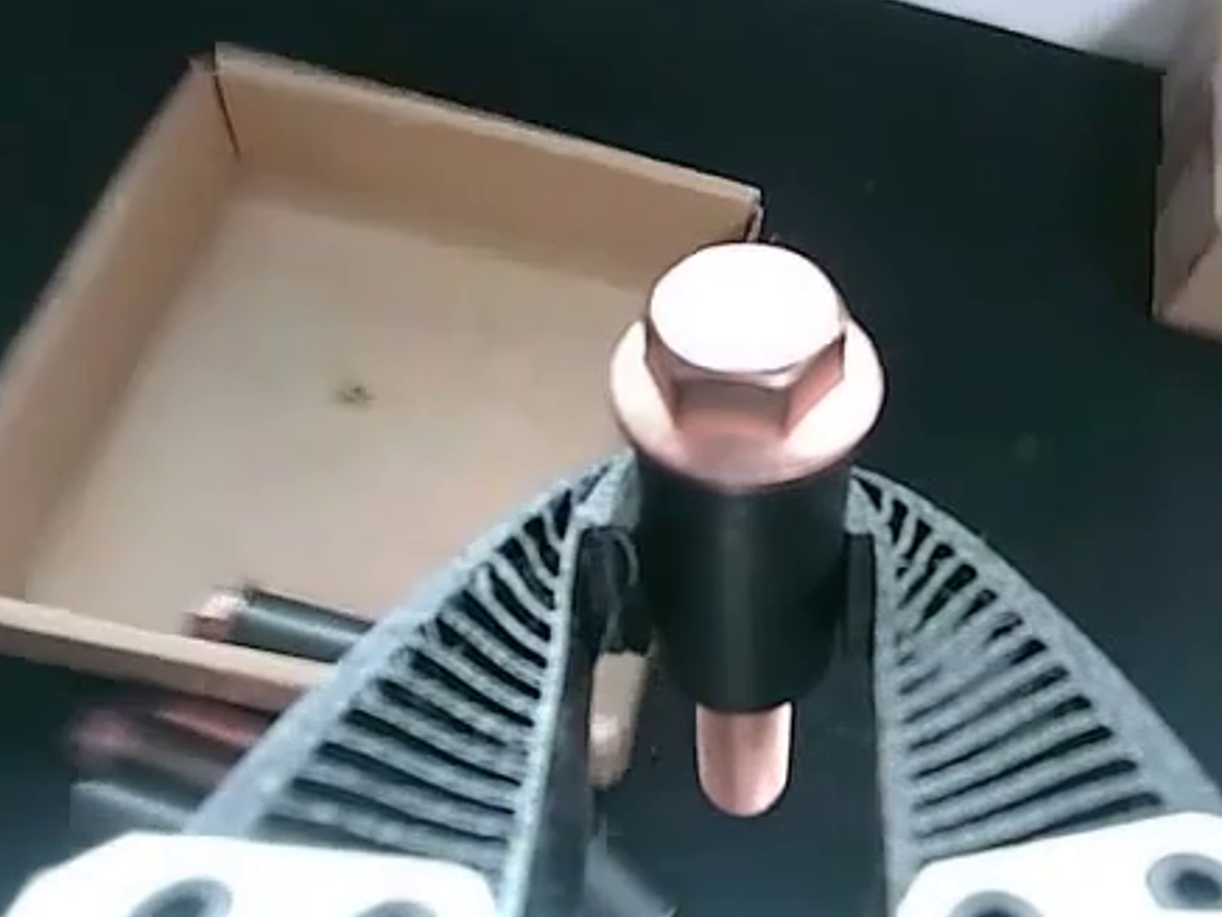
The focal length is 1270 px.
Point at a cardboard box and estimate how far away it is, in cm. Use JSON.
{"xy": [317, 342], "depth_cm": 35.4}
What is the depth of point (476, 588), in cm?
10.6
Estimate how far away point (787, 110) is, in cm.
42.4
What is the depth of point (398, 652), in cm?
9.7
